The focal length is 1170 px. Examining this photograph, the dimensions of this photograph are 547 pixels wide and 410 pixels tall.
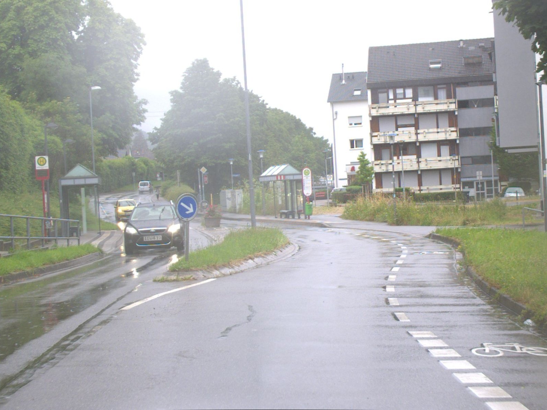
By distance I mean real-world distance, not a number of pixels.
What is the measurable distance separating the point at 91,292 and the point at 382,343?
33.1 ft

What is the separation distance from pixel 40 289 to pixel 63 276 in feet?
6.30

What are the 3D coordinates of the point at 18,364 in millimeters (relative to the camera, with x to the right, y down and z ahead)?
(-2392, 1493, 10995)

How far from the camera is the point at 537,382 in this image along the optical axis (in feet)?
32.6

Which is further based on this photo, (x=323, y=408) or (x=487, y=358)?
(x=487, y=358)

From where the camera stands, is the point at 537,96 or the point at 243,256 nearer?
the point at 243,256

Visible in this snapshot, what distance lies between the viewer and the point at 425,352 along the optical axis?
38.4 ft

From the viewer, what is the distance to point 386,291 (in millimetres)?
18193

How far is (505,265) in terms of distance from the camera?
1905 cm

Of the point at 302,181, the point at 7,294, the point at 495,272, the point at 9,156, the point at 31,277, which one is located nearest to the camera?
the point at 495,272

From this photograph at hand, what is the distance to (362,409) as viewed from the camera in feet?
28.3

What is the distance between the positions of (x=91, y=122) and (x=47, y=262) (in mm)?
52185

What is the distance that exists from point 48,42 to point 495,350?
2579 inches

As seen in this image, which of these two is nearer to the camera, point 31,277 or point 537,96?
point 31,277

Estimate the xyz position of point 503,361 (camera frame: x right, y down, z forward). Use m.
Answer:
(2.16, 1.46, 11.01)

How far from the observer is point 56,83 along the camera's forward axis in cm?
7048

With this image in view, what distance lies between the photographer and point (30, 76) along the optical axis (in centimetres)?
7163

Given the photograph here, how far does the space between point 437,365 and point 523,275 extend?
23.4ft

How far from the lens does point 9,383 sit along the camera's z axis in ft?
32.8

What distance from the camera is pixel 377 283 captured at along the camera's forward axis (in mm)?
19967

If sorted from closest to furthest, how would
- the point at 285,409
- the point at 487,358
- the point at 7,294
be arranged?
the point at 285,409, the point at 487,358, the point at 7,294

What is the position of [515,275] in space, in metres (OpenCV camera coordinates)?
(3.61, 1.05, 17.49)

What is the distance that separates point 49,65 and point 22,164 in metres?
23.8
